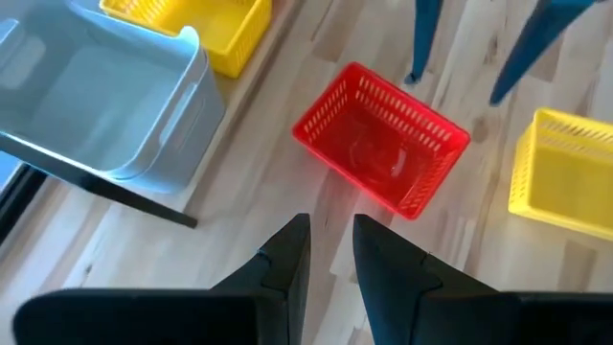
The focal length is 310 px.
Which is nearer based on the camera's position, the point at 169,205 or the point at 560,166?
the point at 169,205

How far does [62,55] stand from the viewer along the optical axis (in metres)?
0.321

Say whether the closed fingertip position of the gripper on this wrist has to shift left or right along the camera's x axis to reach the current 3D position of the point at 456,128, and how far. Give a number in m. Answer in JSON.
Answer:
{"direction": "right", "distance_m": 0.134}

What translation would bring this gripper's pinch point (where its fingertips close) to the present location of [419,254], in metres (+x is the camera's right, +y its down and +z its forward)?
(0.016, 0.000, -0.035)

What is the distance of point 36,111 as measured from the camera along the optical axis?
316 millimetres

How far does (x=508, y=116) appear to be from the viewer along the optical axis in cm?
37.6

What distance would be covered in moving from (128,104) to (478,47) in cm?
43.7

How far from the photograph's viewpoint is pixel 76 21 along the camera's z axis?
30.8 cm

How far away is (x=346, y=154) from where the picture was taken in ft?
1.196

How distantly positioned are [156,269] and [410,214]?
0.901ft

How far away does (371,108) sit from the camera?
363mm

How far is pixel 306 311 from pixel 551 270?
0.261 meters

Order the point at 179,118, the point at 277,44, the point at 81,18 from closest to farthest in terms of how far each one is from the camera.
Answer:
the point at 179,118 → the point at 81,18 → the point at 277,44

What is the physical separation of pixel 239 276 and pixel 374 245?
0.035m

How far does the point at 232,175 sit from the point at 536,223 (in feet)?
1.135

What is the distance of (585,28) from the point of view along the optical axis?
0.409m

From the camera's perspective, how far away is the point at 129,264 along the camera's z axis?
1.111 ft

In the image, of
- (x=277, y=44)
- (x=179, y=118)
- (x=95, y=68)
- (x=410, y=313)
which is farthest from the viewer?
(x=277, y=44)

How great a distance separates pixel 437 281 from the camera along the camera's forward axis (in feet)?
0.202

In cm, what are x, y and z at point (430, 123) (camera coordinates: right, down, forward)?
(12.6, -5.4, 31.9)

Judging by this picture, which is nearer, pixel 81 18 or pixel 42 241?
pixel 81 18

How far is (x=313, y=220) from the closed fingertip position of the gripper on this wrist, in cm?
23.9

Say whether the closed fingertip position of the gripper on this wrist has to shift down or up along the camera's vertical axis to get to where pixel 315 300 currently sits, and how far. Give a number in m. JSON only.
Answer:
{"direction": "down", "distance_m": 0.111}

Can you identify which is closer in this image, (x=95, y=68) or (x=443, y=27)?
(x=95, y=68)

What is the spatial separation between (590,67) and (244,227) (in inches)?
18.70

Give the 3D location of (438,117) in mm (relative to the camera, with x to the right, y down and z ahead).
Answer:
(128, -58, 307)

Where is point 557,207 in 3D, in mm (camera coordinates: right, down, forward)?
(275, 35, 339)
